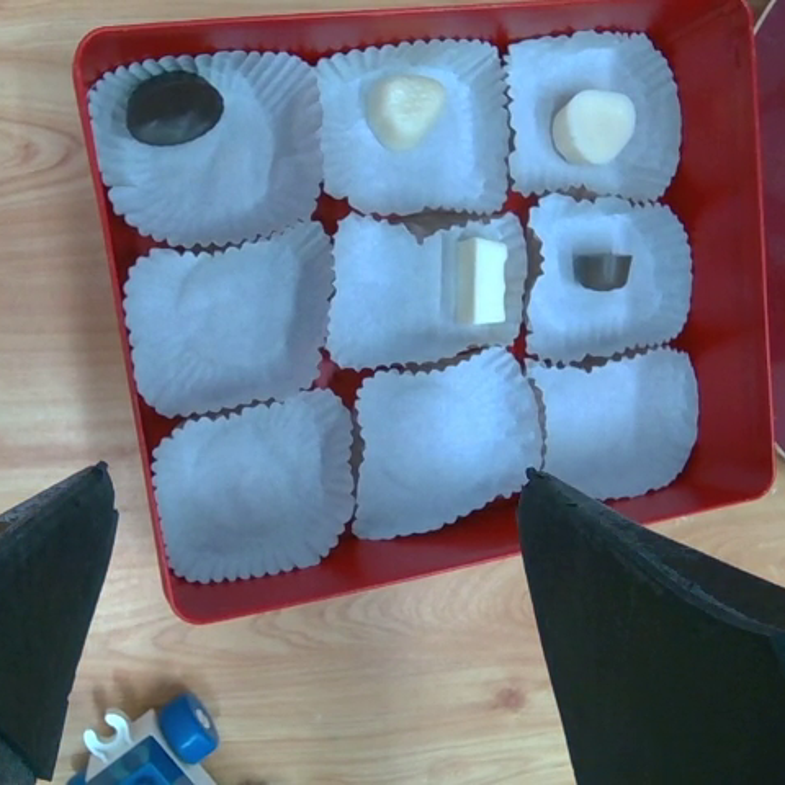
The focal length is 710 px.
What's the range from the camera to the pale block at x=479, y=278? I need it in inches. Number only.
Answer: 11.5
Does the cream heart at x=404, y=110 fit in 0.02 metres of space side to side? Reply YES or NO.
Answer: NO.
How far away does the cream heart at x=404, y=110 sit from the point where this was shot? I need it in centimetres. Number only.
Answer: 28.2
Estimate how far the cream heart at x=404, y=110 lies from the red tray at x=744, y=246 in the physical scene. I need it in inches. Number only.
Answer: 5.9
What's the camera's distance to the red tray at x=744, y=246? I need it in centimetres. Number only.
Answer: 28.5
